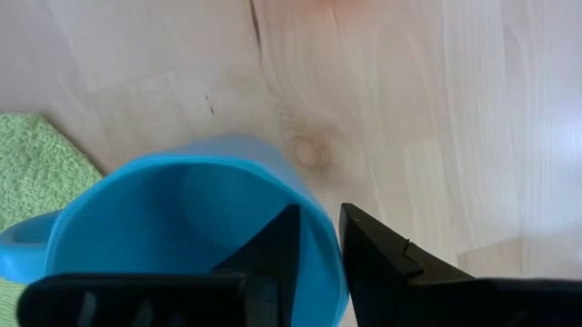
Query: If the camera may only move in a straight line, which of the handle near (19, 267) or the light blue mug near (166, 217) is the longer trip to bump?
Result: the light blue mug
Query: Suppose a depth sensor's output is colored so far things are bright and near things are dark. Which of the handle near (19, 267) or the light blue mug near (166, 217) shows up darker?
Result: the handle
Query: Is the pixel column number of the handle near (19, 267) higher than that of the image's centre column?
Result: no
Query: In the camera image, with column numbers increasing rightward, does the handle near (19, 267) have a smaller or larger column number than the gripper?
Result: smaller
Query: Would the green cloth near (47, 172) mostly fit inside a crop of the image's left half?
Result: yes
